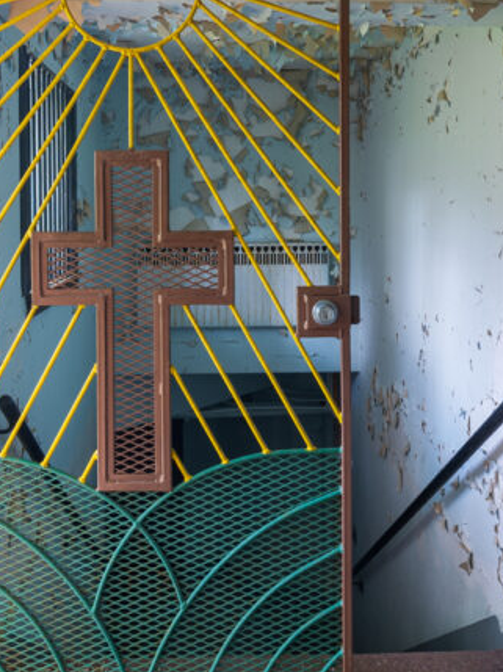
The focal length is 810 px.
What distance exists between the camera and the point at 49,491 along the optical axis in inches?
78.5

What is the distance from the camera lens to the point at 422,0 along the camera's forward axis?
231 cm

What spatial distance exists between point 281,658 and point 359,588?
2.66 meters

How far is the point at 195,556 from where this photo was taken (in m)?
2.01

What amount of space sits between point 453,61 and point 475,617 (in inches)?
86.1

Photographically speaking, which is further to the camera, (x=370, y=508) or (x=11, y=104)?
(x=370, y=508)

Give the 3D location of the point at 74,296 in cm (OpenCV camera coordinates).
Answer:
(-42, -9, 192)

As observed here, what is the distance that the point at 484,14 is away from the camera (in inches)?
92.7

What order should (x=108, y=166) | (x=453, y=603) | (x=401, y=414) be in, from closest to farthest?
(x=108, y=166), (x=453, y=603), (x=401, y=414)

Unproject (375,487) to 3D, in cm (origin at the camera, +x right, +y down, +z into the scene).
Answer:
(70, 87, 465)

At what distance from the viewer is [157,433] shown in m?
1.94

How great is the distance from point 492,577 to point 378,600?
1.58m

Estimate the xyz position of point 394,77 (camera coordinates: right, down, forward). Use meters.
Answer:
(0.75, -1.36, 4.25)

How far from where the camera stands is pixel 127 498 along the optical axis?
6.57 feet

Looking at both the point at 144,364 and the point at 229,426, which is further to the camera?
the point at 229,426

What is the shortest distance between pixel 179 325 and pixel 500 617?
2.74 meters

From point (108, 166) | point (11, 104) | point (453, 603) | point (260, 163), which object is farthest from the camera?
point (260, 163)

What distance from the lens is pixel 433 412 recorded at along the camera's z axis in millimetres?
3666

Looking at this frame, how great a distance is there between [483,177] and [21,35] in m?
1.77

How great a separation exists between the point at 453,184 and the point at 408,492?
154cm

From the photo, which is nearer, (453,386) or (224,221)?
(453,386)

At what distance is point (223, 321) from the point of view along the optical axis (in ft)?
16.6

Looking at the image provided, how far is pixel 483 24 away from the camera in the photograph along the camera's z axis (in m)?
2.48
